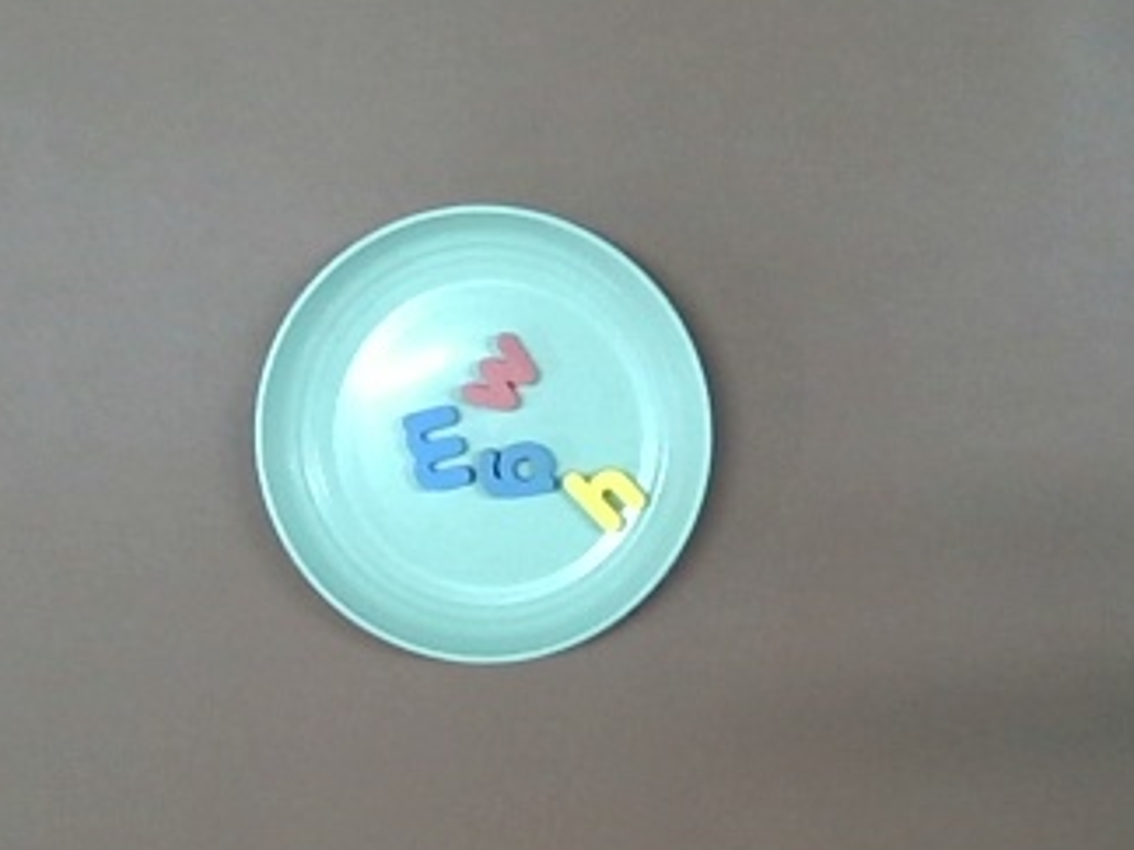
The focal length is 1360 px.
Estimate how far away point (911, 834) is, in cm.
63.7
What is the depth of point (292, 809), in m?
0.641
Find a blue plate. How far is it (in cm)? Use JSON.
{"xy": [481, 425], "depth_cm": 61.1}
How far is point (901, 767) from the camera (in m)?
0.633
